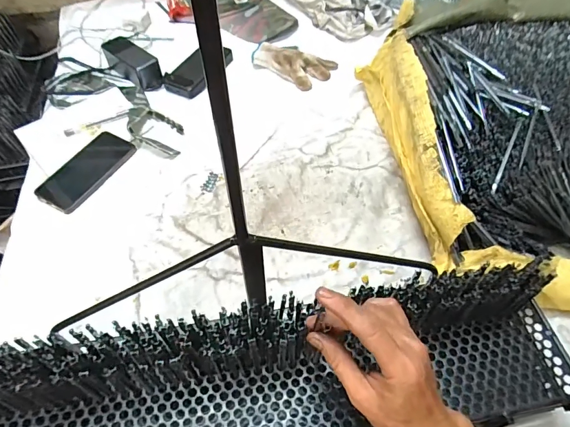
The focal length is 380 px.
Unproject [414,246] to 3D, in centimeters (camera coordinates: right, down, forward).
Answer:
(18.8, 4.9, 56.0)

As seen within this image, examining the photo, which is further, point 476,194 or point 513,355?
point 476,194

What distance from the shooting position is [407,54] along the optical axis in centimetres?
61.4

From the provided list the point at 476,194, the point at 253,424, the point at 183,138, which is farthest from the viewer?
the point at 183,138

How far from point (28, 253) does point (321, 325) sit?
0.472 m

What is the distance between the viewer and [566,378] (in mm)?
377

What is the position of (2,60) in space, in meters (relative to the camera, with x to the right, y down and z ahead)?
(-0.616, -0.332, 0.836)

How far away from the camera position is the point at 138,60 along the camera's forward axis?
0.802 m

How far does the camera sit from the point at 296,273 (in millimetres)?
539

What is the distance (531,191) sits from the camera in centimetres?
51.9

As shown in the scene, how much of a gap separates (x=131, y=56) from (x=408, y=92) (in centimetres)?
57.6

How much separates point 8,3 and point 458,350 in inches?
51.16

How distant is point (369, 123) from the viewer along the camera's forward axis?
2.371 feet

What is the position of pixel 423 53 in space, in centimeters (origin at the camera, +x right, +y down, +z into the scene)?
(21.8, -25.2, 60.3)

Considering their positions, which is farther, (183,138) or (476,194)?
(183,138)

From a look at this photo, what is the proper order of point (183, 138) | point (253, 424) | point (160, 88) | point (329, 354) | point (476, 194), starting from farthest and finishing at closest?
point (160, 88), point (183, 138), point (476, 194), point (253, 424), point (329, 354)

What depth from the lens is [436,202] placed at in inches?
19.11

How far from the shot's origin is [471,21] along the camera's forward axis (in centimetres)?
67.5

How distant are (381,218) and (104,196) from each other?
447 mm

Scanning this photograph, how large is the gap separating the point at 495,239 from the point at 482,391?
0.634 feet

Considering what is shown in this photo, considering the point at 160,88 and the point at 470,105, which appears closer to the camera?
the point at 470,105

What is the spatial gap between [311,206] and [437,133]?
0.212 metres

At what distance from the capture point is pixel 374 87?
71.1cm
